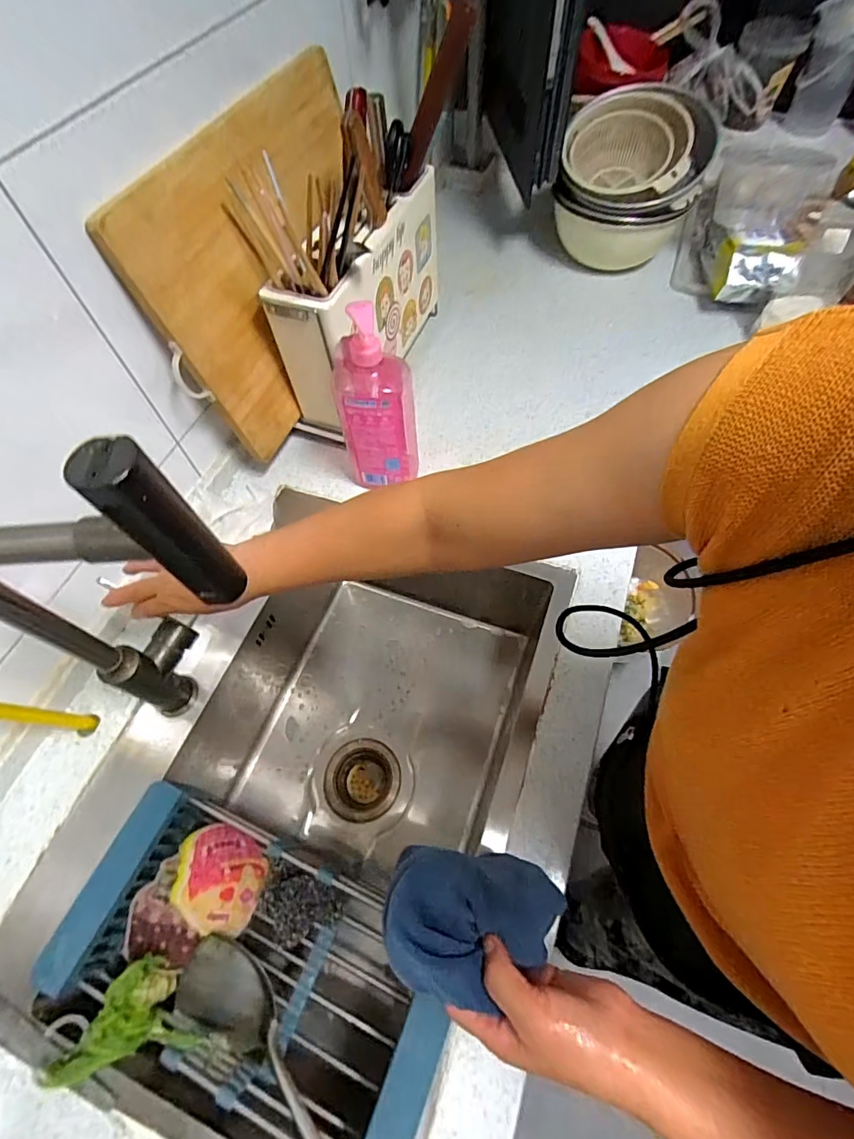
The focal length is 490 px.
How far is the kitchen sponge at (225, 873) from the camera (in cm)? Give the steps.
Edges: (220, 823), (221, 935)
Real size ≈ 12.4 cm
Apparent size = √((221 − 220)² + (935 − 823)²) = 112 px
Depth = focal length × real size ÷ apparent size = 490 × 12.4 ÷ 112 = 54.2 cm
